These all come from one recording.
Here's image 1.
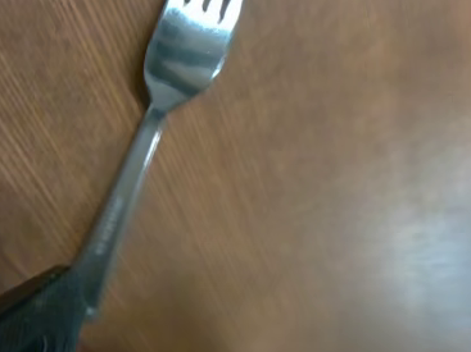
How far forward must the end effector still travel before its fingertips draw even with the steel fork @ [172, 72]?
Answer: approx. 7.6cm
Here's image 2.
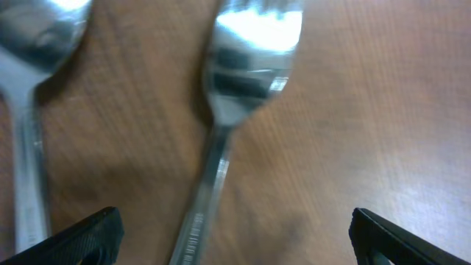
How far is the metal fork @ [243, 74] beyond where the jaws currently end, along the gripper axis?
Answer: approx. 1.5cm
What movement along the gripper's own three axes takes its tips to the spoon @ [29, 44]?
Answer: 6.3cm to the left / 6.5cm up / 0.5cm forward
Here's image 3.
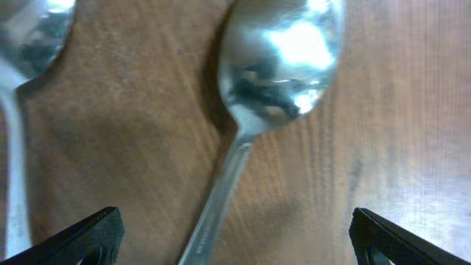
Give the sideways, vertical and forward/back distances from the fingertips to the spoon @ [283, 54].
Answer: 1.8cm to the right / 6.0cm up / 1.9cm forward
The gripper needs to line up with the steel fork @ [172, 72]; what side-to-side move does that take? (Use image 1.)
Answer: 3.9cm to the left
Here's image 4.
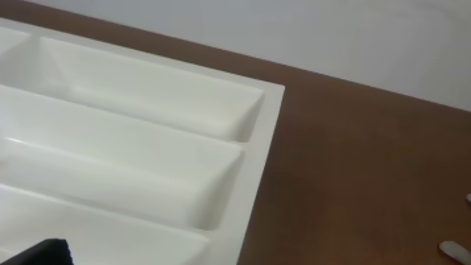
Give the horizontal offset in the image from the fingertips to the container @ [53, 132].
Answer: 18.7cm to the left
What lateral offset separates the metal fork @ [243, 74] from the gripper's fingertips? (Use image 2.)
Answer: 0.4cm to the right
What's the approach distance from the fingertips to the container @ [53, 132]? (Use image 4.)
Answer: approx. 24.4cm
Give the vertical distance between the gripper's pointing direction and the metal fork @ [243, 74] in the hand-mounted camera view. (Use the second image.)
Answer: 5.4cm up
